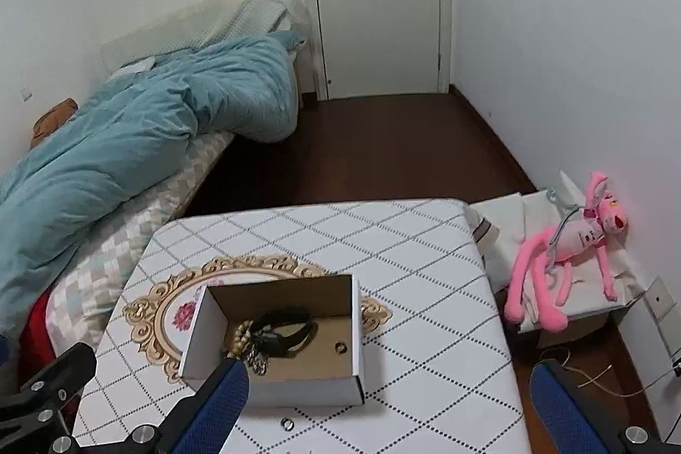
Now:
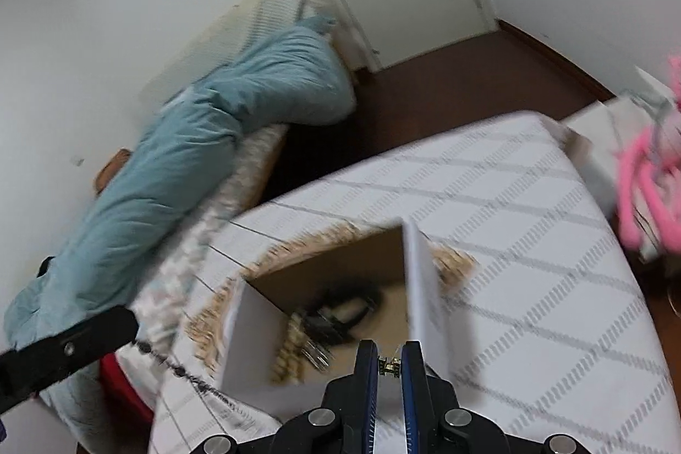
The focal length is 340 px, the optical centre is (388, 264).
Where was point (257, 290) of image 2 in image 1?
[213, 297]
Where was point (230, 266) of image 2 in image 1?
[173, 264]
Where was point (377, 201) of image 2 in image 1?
[318, 244]
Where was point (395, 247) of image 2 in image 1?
[337, 292]
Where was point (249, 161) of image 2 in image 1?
[196, 163]
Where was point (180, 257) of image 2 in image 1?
[121, 241]
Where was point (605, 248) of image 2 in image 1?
[490, 322]
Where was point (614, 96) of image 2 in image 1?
[534, 189]
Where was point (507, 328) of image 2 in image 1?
[412, 367]
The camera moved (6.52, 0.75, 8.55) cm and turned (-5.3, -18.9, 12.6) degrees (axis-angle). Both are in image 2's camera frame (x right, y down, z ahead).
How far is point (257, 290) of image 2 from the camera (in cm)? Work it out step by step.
Match in image 1: (213, 297)
Lens distortion: too large to triangulate
Estimated depth ≈ 32.6 cm
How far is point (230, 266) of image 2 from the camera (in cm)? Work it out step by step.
Match in image 1: (173, 264)
Lens distortion: too large to triangulate
Estimated depth ≈ 48.0 cm
